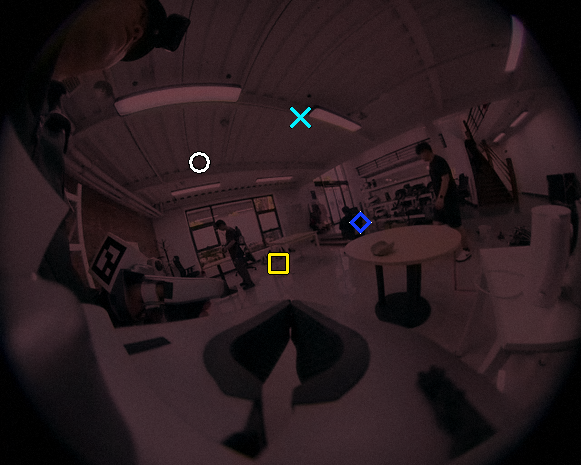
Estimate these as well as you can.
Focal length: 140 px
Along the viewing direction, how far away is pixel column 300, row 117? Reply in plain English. The depth of pixel column 300, row 117 is 2.03 metres.
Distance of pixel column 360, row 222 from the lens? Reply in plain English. Relative to the camera, pixel column 360, row 222 sits at a depth of 3.10 metres.
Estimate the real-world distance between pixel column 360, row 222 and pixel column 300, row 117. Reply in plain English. Going straight from pixel column 360, row 222 to pixel column 300, row 117 covers 2.59 metres.
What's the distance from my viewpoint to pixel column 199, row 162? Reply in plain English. Pixel column 199, row 162 sits 2.41 metres from the camera.
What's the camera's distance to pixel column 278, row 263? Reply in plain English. The camera's distance to pixel column 278, row 263 comes out to 4.28 metres.
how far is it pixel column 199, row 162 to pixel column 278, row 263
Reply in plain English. A straight line from pixel column 199, row 162 to pixel column 278, row 263 would be 3.49 metres long.
